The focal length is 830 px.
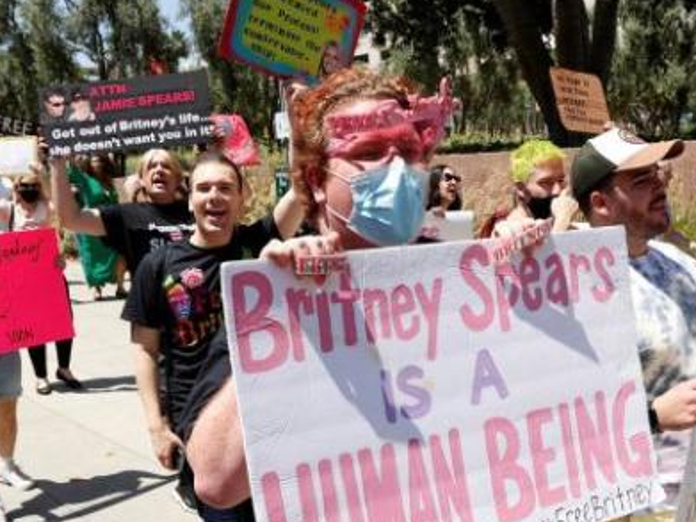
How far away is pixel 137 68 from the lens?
32.0 meters

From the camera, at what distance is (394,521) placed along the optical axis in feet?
4.90

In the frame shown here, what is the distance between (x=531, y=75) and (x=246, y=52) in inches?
506

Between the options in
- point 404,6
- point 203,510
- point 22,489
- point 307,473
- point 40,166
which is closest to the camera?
point 307,473

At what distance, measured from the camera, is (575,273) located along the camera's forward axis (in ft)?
5.90

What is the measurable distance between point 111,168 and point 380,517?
8856 mm

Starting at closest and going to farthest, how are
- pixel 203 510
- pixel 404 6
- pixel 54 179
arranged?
pixel 203 510
pixel 54 179
pixel 404 6

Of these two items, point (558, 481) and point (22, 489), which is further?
point (22, 489)

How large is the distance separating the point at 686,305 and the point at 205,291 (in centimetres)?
186

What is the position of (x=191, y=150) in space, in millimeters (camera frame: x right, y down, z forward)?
(-4389, -3085, 24390)

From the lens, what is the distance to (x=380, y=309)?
1.57 metres

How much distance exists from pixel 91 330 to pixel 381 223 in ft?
29.1

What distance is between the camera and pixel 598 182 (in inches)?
88.7

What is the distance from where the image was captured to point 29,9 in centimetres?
3221

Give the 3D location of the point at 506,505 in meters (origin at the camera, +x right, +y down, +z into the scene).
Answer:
(0.32, 0.49, 1.62)

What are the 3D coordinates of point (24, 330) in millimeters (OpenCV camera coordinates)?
(-1876, 418, 4971)

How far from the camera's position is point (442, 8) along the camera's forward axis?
770 inches

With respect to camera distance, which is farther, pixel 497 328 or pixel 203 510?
pixel 203 510

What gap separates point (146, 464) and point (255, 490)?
4.58m

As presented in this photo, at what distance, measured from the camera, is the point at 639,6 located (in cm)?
3120

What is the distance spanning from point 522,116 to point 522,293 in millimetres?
35976

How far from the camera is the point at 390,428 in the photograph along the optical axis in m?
1.55

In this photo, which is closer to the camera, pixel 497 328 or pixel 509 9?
pixel 497 328
